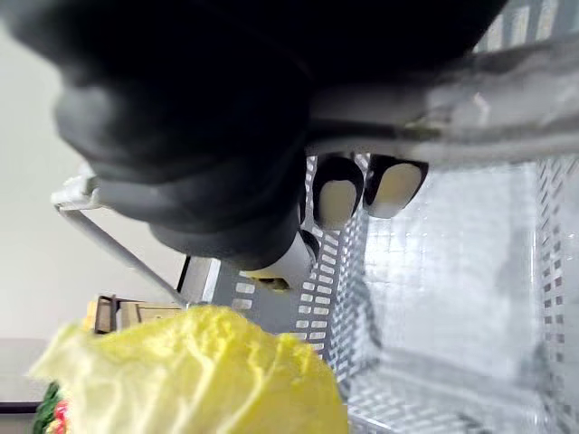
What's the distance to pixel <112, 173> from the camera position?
59 millimeters.
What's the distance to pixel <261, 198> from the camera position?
67 millimeters.
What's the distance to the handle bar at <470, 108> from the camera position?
59 millimeters.
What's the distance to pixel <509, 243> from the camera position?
267 millimeters.
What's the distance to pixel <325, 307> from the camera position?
329 millimeters.
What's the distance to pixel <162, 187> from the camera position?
59 millimeters.
